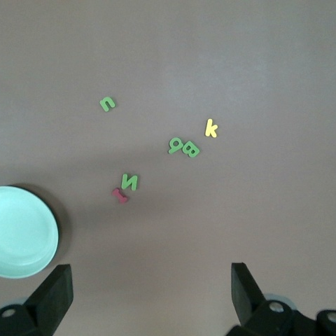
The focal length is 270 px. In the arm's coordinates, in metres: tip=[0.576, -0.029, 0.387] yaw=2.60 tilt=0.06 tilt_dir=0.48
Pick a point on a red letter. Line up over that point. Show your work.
Red letter: at (119, 197)
Going straight down, the gripper lands at: (169, 165)
Error right in the image ~ -0.102 m
Error up in the image ~ -0.060 m
Image right, in the arm's axes = (cos(yaw), sin(yaw)) = (cos(2.60), sin(2.60)) = (-0.857, 0.516)
Image up, in the arm's axes = (-sin(yaw), cos(yaw)) = (-0.516, -0.857)
Move = error right * image right + error up * image up = -0.102 * (-0.857, 0.516) + (-0.060) * (-0.516, -0.857) = (0.118, -0.001) m
New position = tip + move = (0.576, -0.029) + (0.118, -0.001) = (0.694, -0.030) m
Distance to move = sqrt(0.118**2 + (-0.001)**2) = 0.118 m
Lined up already (within 0.02 m)? 0.118 >= 0.02, so no
